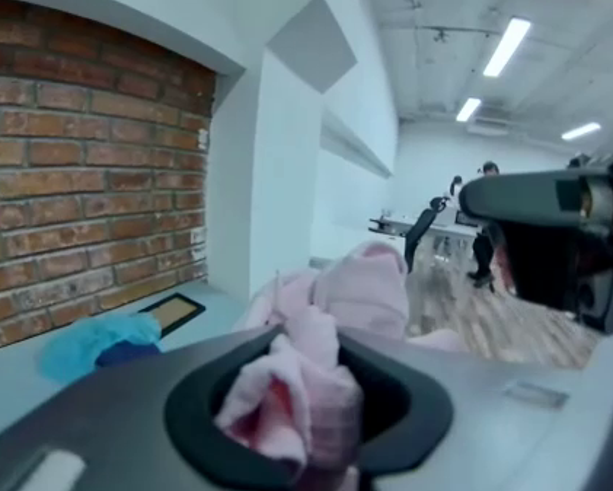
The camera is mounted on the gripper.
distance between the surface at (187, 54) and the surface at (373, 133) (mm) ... 2051
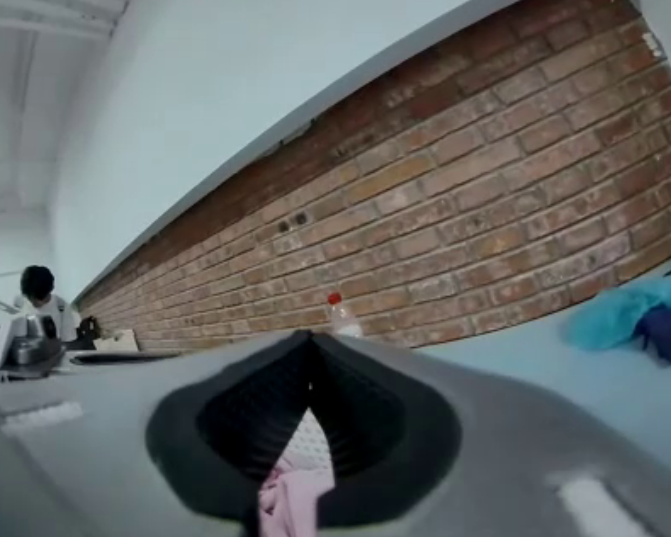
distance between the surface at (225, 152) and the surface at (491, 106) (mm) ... 684
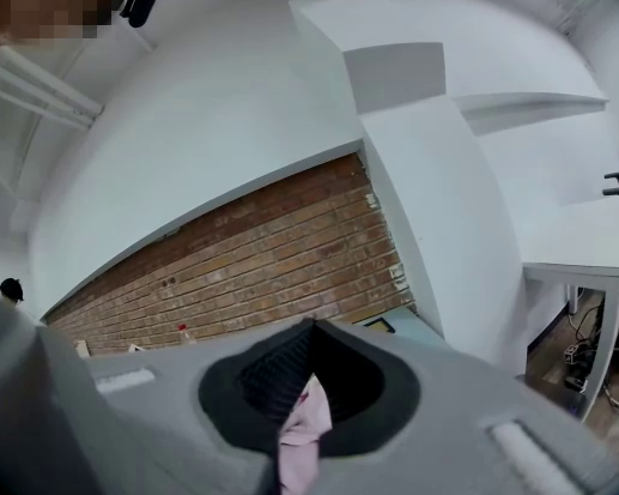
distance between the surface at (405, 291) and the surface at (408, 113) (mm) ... 687
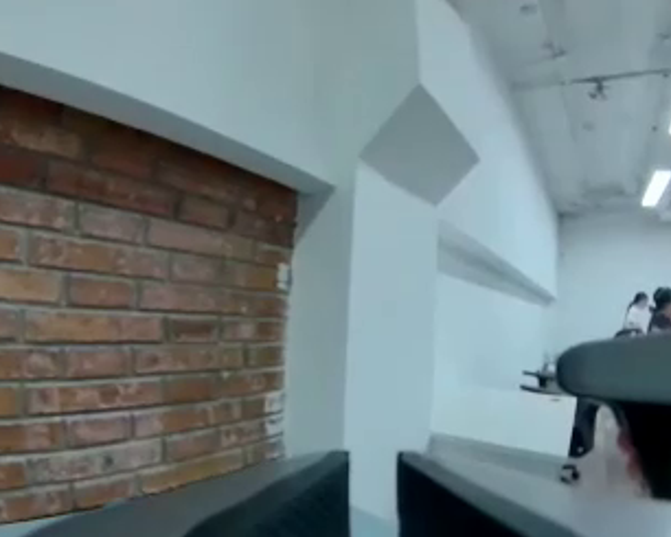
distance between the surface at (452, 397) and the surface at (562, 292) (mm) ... 4222
